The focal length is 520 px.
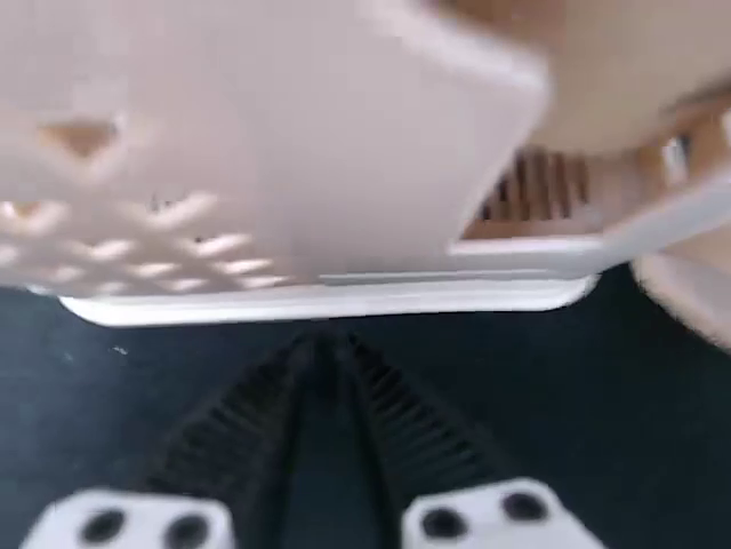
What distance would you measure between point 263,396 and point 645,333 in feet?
0.344

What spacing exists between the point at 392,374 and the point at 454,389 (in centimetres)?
3.4

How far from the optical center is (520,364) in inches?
5.58

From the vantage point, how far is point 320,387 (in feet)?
0.447

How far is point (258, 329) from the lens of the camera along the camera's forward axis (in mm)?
143

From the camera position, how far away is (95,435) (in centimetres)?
14.0

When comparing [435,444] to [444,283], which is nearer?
[435,444]

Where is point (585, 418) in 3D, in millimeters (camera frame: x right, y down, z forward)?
(61, 40, 140)

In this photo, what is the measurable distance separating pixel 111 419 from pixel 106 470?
0.044ft

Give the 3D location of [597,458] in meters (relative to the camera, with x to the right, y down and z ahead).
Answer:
(0.063, 0.051, 0.139)

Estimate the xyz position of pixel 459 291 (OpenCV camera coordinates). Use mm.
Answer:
(27, 6, 142)

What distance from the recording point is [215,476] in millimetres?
86

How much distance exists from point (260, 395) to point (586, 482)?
91 millimetres

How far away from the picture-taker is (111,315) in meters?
0.140

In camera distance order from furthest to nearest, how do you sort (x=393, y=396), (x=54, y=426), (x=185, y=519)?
(x=54, y=426) → (x=393, y=396) → (x=185, y=519)

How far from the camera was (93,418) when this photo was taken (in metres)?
0.141

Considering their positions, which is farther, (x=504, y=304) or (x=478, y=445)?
(x=504, y=304)

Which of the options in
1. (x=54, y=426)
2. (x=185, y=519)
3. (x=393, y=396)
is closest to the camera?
(x=185, y=519)

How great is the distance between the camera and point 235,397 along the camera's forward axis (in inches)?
4.16

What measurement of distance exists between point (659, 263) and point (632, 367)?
0.029 meters

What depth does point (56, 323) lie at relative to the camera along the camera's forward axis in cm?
14.4
